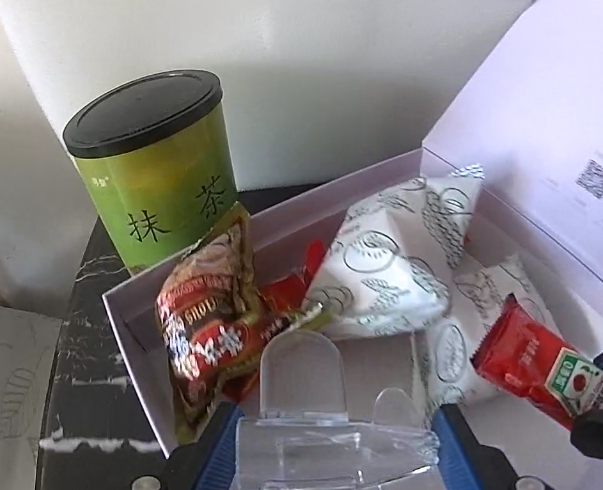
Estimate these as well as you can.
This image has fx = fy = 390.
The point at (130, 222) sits 18.6 cm from the camera.
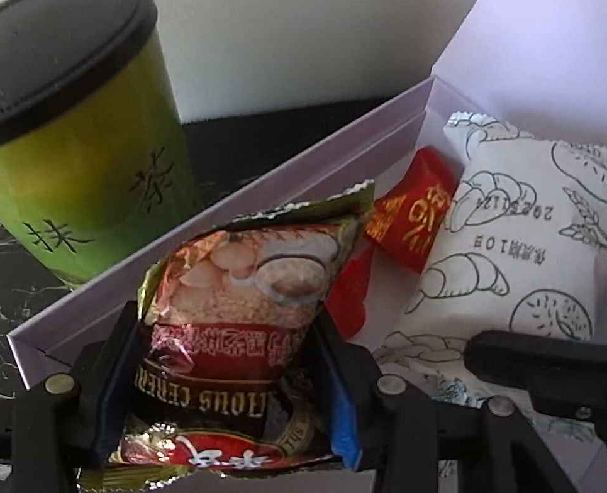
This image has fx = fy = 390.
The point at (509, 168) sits 9.5 cm from the camera.
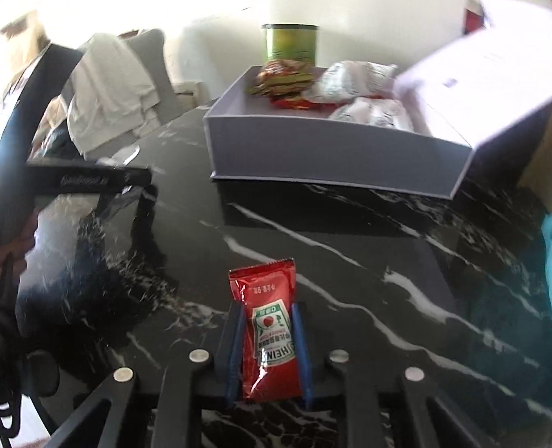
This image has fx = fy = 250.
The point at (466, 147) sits 15.6 cm from the camera.
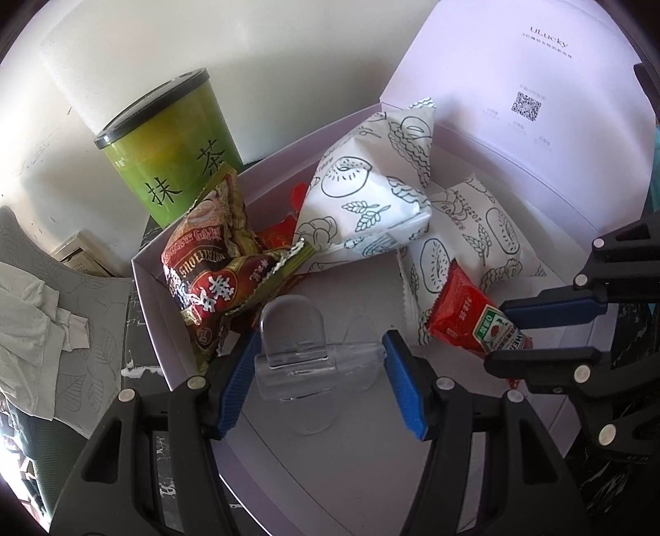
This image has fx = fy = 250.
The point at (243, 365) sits 8.8 cm from the camera.
